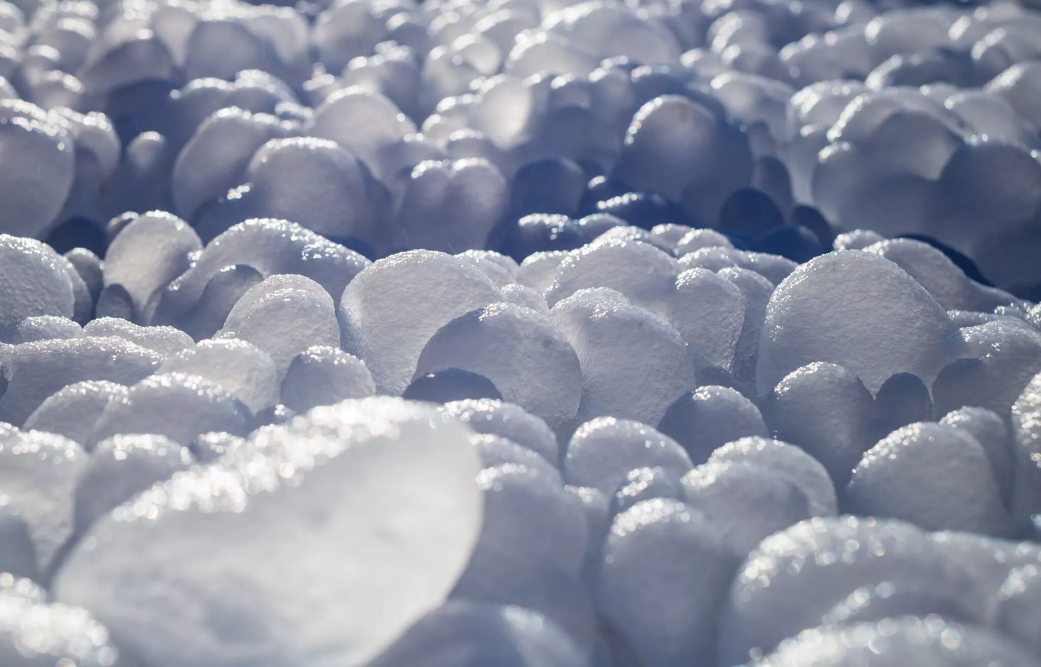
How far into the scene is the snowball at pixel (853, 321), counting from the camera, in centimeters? 50.9 centimeters
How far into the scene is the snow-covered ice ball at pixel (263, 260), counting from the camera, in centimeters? 54.8 centimeters
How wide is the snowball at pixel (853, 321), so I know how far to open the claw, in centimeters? 6.2 centimeters
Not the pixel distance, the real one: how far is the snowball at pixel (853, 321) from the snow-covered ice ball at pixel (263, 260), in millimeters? 209 millimeters
